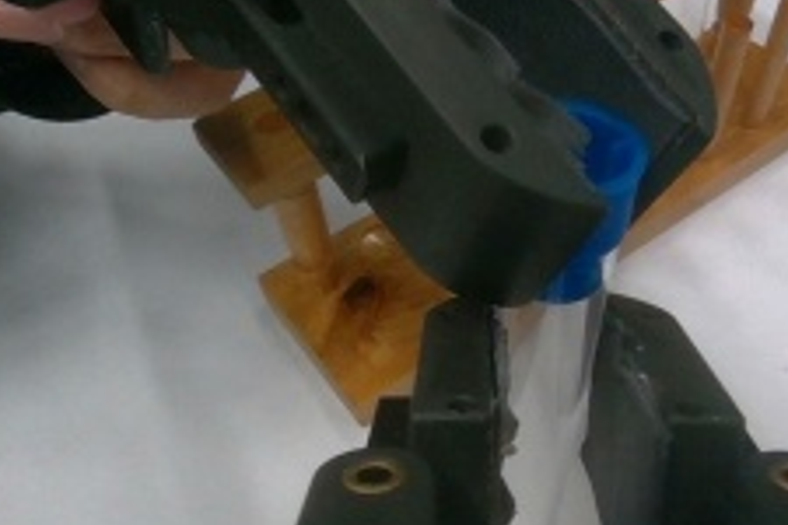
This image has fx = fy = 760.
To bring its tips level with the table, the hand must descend 4.8 inches.
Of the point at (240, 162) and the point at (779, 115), the point at (779, 115) is lower.
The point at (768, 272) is 0.0 inches above the table.
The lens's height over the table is 8.5 inches.
